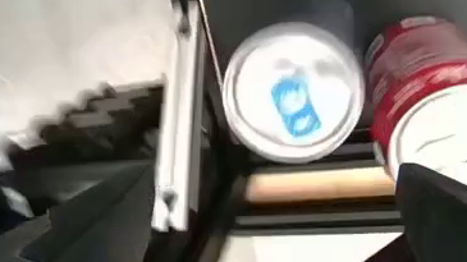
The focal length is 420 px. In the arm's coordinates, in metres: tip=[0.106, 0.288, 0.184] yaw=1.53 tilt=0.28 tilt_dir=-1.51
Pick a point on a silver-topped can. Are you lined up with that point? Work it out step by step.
Silver-topped can: at (294, 88)
Going straight down, the gripper lands at: (311, 85)
Offset right in the picture ≈ -0.007 m
Offset up in the picture ≈ -0.001 m
Picture right, in the arm's axes = (cos(yaw), sin(yaw)) = (cos(1.53), sin(1.53)) = (0.041, 0.999)
Picture up, in the arm's axes = (-sin(yaw), cos(yaw)) = (-0.999, 0.041)
Move = offset right * picture right + offset up * picture up = -0.007 * (0.041, 0.999) + (-0.001) * (-0.999, 0.041) = (0.001, -0.007) m
Target = tip + move = (0.106, 0.288) + (0.001, -0.007) = (0.107, 0.281) m
Distance to move = sqrt(0.001^2 + (-0.007)^2) = 0.007 m
Lined up (within 0.02 m)? 0.007 < 0.02, so yes
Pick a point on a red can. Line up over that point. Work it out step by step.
Red can: at (456, 109)
Going straight down, the gripper lands at: (311, 85)
Offset right in the picture ≈ 0.055 m
Offset up in the picture ≈ -0.001 m
Picture right, in the arm's axes = (cos(yaw), sin(yaw)) = (cos(1.53), sin(1.53)) = (0.041, 0.999)
Picture up, in the arm's axes = (-sin(yaw), cos(yaw)) = (-0.999, 0.041)
Move = offset right * picture right + offset up * picture up = 0.055 * (0.041, 0.999) + (-0.001) * (-0.999, 0.041) = (0.003, 0.055) m
Target = tip + move = (0.106, 0.288) + (0.003, 0.055) = (0.109, 0.343) m
Distance to move = sqrt(0.003^2 + 0.055^2) = 0.055 m
Lined up before moving (within 0.02 m)? 0.055 >= 0.02, so no
